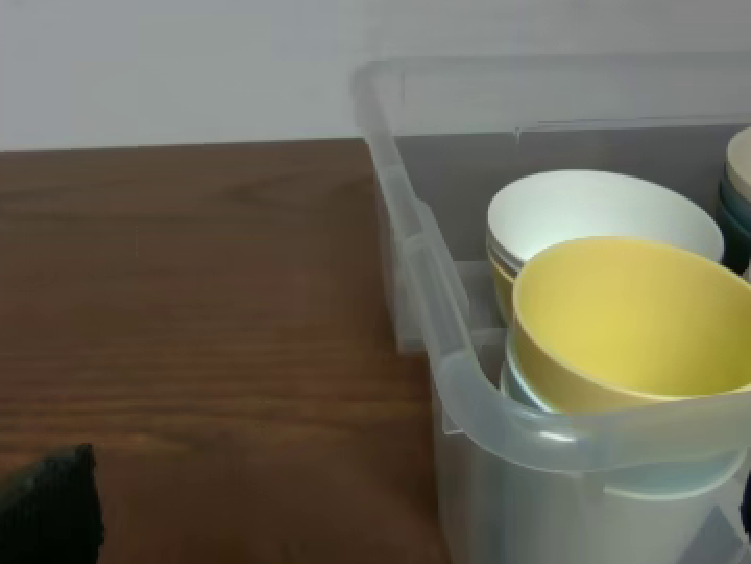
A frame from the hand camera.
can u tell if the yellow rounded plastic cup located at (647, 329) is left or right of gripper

right

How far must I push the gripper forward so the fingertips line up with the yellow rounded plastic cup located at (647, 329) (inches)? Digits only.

4.6

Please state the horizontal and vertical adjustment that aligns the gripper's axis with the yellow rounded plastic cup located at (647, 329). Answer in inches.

right by 3.1, then down by 2.1

